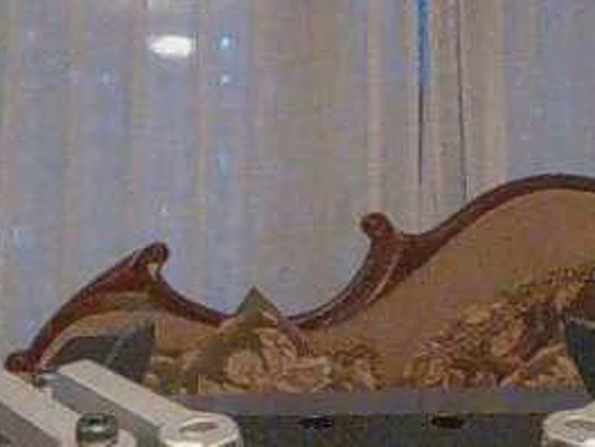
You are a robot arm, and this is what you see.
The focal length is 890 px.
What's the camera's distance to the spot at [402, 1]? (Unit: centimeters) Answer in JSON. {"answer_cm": 296.7}
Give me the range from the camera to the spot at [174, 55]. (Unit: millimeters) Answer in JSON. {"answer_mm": 2869}
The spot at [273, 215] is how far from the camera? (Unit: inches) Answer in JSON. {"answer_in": 116.0}
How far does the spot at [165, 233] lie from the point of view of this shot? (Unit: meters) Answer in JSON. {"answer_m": 2.880}
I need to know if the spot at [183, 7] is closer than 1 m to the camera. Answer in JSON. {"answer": false}
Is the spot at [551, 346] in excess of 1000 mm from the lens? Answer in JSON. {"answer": true}
